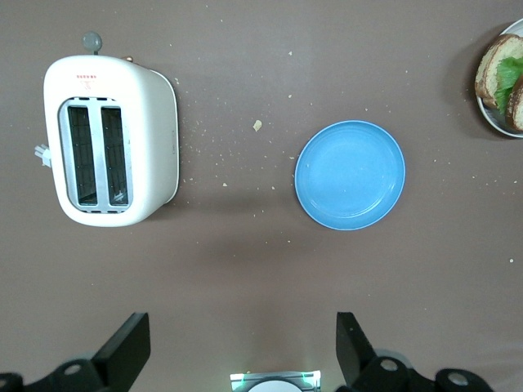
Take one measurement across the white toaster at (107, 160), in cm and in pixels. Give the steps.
Real size: about 21.5 cm
Opposite edges: (107, 56), (107, 225)
Size in pixels = 225 - 56 = 169 px
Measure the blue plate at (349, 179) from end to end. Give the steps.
Real size: about 19.7 cm
Opposite edges: (295, 175), (404, 175)
Size in pixels = 404 - 295 = 109 px
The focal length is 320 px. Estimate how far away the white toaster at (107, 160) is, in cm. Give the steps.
Depth = focal length * real size / size in pixels = 320 * 21.5 / 169 = 40.7 cm
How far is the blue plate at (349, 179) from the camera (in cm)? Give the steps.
Depth = focal length * real size / size in pixels = 320 * 19.7 / 109 = 57.8 cm
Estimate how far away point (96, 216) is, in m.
0.42
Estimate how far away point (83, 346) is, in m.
0.66
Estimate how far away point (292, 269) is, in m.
0.63
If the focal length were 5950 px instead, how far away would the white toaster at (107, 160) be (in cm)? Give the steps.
Depth = focal length * real size / size in pixels = 5950 * 21.5 / 169 = 757.0 cm
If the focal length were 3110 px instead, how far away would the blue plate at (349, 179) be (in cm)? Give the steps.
Depth = focal length * real size / size in pixels = 3110 * 19.7 / 109 = 562.1 cm
